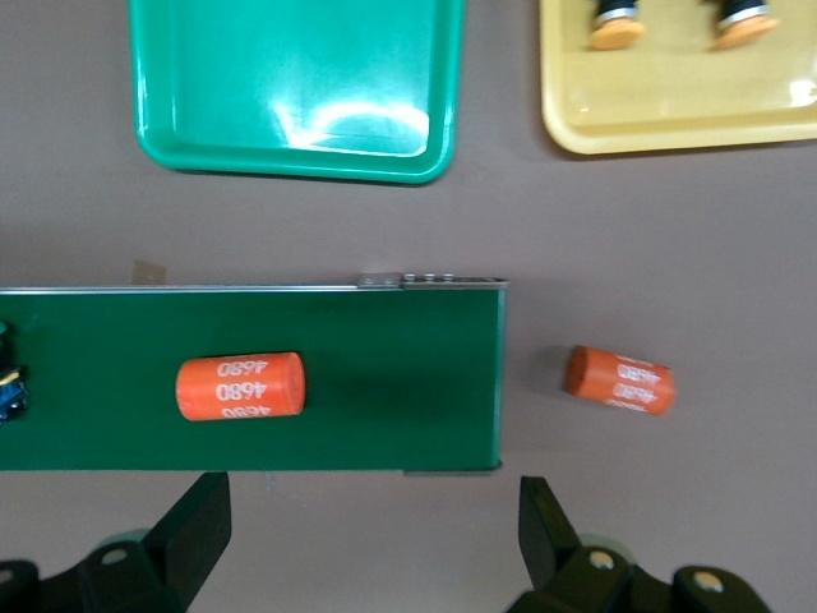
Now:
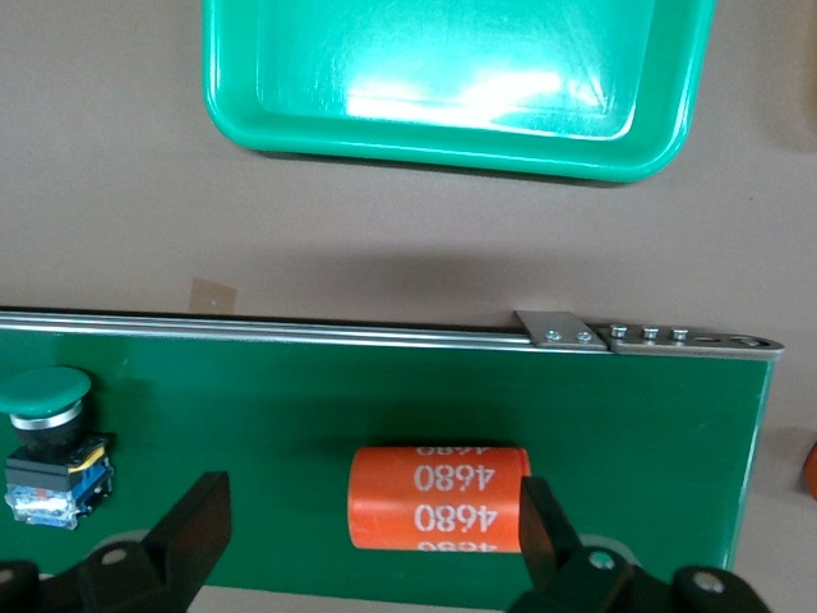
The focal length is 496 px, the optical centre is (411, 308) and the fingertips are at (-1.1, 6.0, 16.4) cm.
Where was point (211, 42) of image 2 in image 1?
[139, 95]
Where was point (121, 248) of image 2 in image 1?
[80, 240]
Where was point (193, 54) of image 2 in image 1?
[127, 103]
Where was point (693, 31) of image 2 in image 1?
[448, 88]
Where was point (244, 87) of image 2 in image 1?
[165, 126]
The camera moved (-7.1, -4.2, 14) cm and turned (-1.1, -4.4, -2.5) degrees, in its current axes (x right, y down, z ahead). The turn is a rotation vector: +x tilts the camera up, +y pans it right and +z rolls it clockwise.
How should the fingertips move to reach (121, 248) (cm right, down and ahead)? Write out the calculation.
In image 1: (80, 240)
Lens distortion: small
With the camera's turn undone = (80, 240) rotated by (1.1, 4.4, 2.5) degrees = (135, 221)
Disparity in y = 221 - 248 = -27 px
Pixels from centre = 221 - 308 = -87 px
Depth = (focal length * move down - pixels from centre * move ahead) / disparity = (496 * (-4.2) - (-87) * 14) / (-27) = (-2083.2 - (-1218)) / (-27) = -865.2 / (-27) = 32.0 cm
Right of the camera ~ -19.0 cm
Down from the camera ~ -3.9 cm
From the fingertips = (right, down, depth) - fingertips = (-19.0, -3.9, 32.0) - (-1.1, 6.0, 16.4) = (-17.9, -9.9, 15.6) cm
Between the fingers? no
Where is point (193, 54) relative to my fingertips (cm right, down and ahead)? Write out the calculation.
In image 1: (127, 103)
Lens distortion: small
With the camera's turn undone = (127, 103) rotated by (1.1, 4.4, 2.5) degrees = (182, 89)
Disparity in y = 89 - 54 = 35 px
Pixels from centre = 89 - 308 = -219 px
Depth = (focal length * move down - pixels from centre * move ahead) / disparity = (496 * (-4.2) - (-219) * 14) / 35 = (-2083.2 - (-3066)) / 35 = 982.8 / 35 = 28.1 cm
Right of the camera ~ -12.5 cm
Down from the camera ~ -14.6 cm
From the fingertips = (right, down, depth) - fingertips = (-12.5, -14.6, 28.1) - (-1.1, 6.0, 16.4) = (-11.4, -20.6, 11.7) cm
Between the fingers? no
